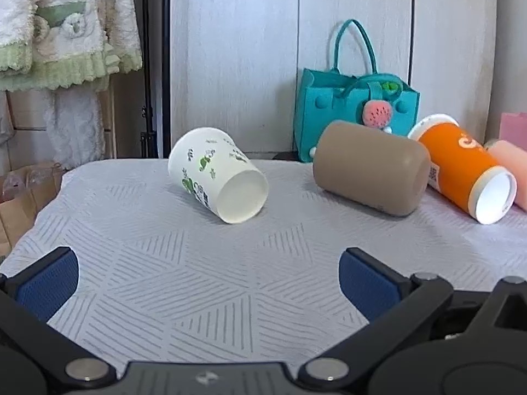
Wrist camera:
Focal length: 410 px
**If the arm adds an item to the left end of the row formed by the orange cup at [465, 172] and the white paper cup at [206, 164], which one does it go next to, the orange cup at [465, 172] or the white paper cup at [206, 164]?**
the white paper cup

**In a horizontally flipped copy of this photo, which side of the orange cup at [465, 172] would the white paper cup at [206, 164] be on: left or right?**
right

